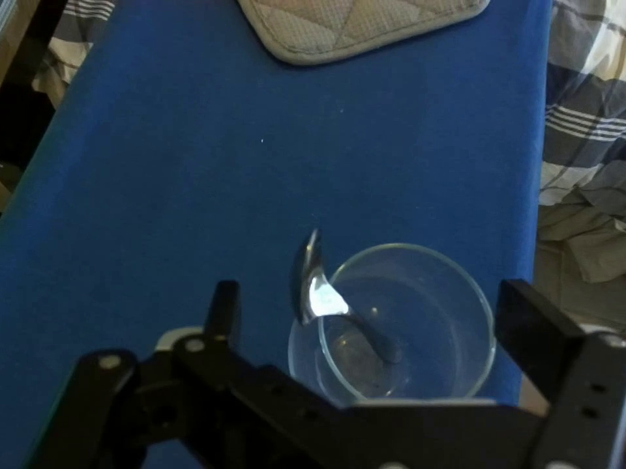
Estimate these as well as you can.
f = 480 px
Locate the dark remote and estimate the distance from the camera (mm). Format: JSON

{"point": null, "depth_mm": null}

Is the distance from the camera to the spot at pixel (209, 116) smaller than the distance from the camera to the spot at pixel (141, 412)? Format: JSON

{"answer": false}

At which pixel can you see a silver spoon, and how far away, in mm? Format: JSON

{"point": [324, 296], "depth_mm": 165}

